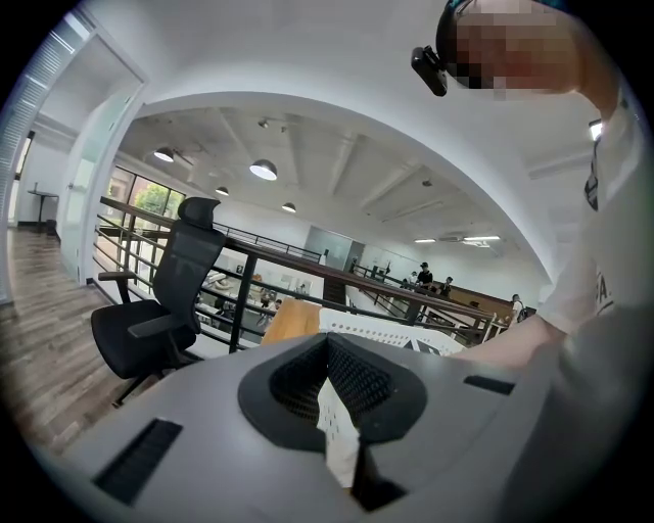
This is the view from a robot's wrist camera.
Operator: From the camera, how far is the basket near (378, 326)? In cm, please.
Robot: 31.1 centimeters
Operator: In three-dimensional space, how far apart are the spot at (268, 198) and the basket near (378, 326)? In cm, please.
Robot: 674.1 centimeters
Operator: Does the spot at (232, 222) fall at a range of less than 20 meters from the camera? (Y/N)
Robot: Y
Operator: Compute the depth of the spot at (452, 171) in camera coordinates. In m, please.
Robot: 1.043 meters
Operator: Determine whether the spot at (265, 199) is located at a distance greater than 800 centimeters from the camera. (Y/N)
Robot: N
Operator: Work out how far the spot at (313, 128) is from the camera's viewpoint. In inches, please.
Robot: 110.7 inches
